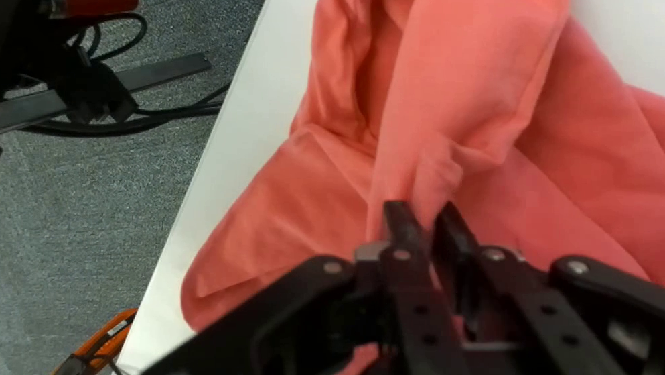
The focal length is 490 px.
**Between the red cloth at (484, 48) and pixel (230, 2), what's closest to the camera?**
red cloth at (484, 48)

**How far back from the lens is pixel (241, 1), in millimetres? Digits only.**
1086

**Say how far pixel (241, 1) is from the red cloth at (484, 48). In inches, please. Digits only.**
40.3

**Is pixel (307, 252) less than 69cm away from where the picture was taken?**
yep

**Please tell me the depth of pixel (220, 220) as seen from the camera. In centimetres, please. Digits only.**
30.5

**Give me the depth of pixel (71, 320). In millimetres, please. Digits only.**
1767

